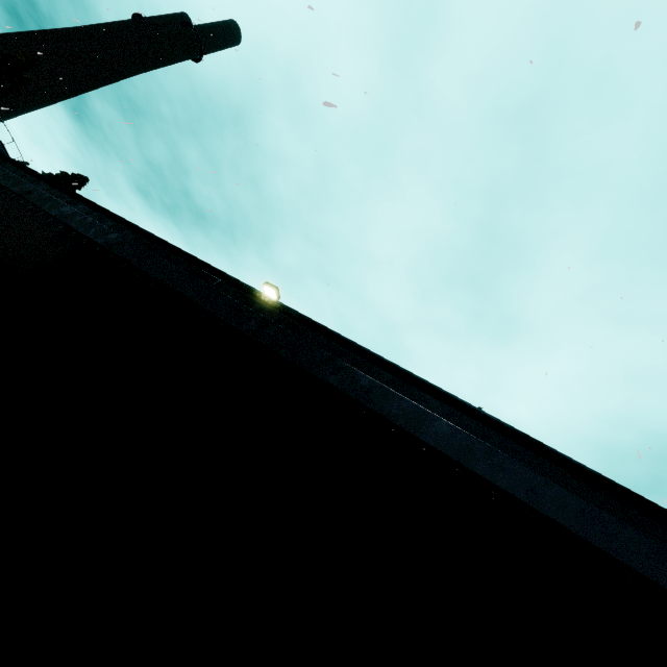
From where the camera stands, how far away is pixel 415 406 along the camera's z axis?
1.10m

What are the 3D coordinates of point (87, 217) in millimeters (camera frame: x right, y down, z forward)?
(-1329, -627, 1799)

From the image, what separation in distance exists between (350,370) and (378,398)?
14 centimetres

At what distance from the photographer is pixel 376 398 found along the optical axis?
112cm

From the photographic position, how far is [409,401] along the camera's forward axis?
111cm

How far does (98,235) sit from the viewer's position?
170 centimetres

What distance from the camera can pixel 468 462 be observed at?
0.99 m

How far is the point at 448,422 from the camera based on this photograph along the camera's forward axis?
1.06 m

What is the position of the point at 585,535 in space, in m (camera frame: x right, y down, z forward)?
(0.66, 0.53, 0.87)

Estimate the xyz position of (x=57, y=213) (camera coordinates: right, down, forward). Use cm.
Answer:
(-151, -66, 182)

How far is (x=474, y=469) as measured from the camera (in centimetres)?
97

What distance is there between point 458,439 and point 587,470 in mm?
369

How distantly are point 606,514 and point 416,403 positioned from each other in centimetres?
57

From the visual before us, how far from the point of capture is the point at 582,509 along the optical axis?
0.91 metres

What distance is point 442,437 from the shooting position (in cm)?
103
